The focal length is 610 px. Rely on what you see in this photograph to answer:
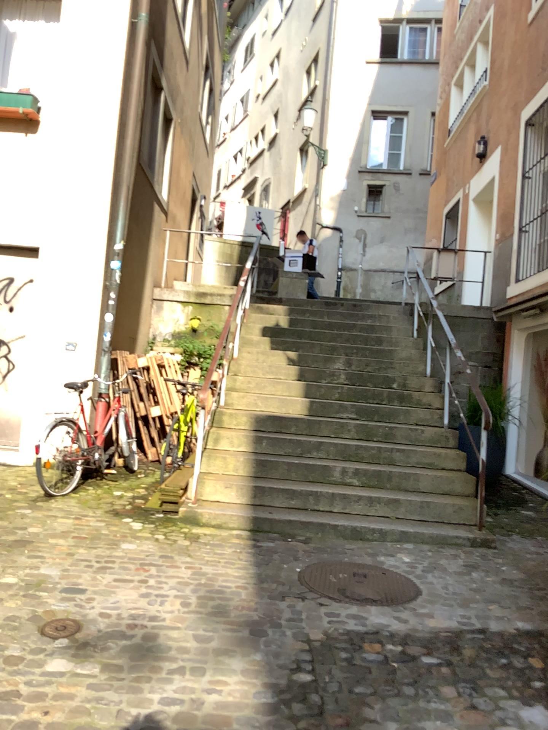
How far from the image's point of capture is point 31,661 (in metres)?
2.44

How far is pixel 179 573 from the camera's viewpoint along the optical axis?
11.5 ft

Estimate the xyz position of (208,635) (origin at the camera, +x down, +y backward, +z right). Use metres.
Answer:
(1.24, -2.76, -0.30)

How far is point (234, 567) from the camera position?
367 cm

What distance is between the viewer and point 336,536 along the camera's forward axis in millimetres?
4473

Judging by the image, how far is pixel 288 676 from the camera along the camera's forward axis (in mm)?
2477

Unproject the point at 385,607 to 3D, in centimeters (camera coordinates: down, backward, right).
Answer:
(131, -324, 59)

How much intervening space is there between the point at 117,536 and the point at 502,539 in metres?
2.92

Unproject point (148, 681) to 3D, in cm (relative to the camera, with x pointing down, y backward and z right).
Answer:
(124, -235, -49)

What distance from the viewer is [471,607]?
329cm

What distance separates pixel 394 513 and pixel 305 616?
1909 millimetres

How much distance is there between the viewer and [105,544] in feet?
12.6

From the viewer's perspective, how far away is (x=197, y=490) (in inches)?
189

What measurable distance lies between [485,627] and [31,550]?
8.54 feet

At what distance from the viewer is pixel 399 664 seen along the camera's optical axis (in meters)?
2.62
